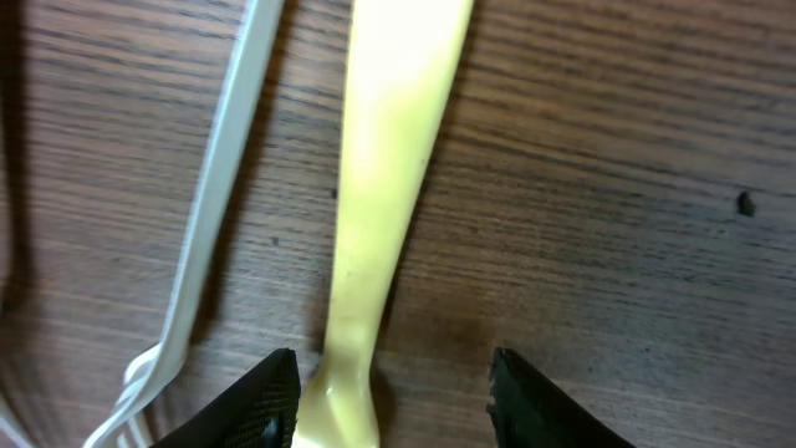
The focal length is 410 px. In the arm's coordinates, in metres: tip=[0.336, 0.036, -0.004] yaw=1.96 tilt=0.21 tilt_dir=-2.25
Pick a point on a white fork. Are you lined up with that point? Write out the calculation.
White fork: pixel (153, 368)
Where the gripper would land: (399, 346)
Offset right in the picture ≈ -0.065 m
Offset up in the picture ≈ -0.008 m
Picture right, in the arm's axes = (cos(yaw), sin(yaw)) = (cos(1.96), sin(1.96)) = (-0.379, 0.925)
Picture up, in the arm's axes = (-sin(yaw), cos(yaw)) = (-0.925, -0.379)
Move = offset right · picture right + offset up · picture up = -0.065 · (-0.379, 0.925) + (-0.008) · (-0.925, -0.379) = (0.032, -0.057) m
New position = tip + move = (0.336, 0.036) + (0.032, -0.057) = (0.368, -0.021) m
Length of the move = √(0.032² + (-0.057)²) = 0.065 m
Lined up (within 0.02 m)? 0.065 ≥ 0.02, so no
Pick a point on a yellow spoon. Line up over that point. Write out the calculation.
Yellow spoon: pixel (407, 31)
Where the gripper would land: (399, 346)
Offset right in the picture ≈ 0.002 m
Offset up in the picture ≈ 0.074 m
Picture right, in the arm's axes = (cos(yaw), sin(yaw)) = (cos(1.96), sin(1.96)) = (-0.379, 0.925)
Picture up, in the arm's axes = (-sin(yaw), cos(yaw)) = (-0.925, -0.379)
Move = offset right · picture right + offset up · picture up = 0.002 · (-0.379, 0.925) + 0.074 · (-0.925, -0.379) = (-0.069, -0.026) m
New position = tip + move = (0.336, 0.036) + (-0.069, -0.026) = (0.267, 0.010) m
Length of the move = √((-0.069)² + (-0.026)²) = 0.074 m
Already lined up (within 0.02 m)? 0.074 ≥ 0.02, so no
